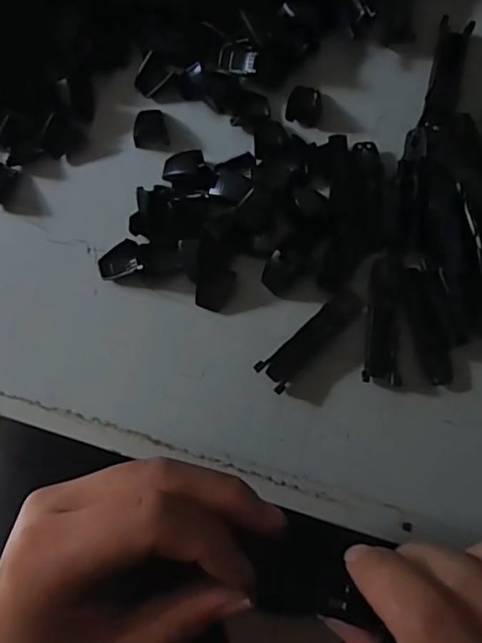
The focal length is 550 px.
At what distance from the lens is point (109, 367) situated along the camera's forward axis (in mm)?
288

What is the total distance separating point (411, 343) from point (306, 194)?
0.094 metres

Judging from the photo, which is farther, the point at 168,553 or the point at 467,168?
the point at 467,168

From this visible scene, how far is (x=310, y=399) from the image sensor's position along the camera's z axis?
28.7 cm

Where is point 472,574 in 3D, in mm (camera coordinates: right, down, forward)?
(69, 75, 174)

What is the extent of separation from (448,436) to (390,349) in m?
0.051

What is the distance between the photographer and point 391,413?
0.945ft

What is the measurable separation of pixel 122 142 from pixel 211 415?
16.0 cm

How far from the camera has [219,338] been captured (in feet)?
0.951

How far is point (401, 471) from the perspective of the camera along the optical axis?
284 millimetres

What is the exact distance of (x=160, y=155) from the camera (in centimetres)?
30.6

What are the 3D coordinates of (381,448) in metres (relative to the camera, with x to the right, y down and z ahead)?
(0.070, 0.063, 0.286)

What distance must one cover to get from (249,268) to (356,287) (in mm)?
57

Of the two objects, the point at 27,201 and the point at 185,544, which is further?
the point at 27,201

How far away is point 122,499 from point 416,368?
0.556ft

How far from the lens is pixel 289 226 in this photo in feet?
0.952

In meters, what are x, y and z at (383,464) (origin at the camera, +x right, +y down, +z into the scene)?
(0.071, 0.071, 0.285)

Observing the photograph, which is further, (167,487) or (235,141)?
(235,141)

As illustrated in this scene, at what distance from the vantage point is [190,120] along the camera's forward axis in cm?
30.8

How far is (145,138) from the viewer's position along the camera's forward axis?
30.3cm

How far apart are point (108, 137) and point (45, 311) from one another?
105 mm
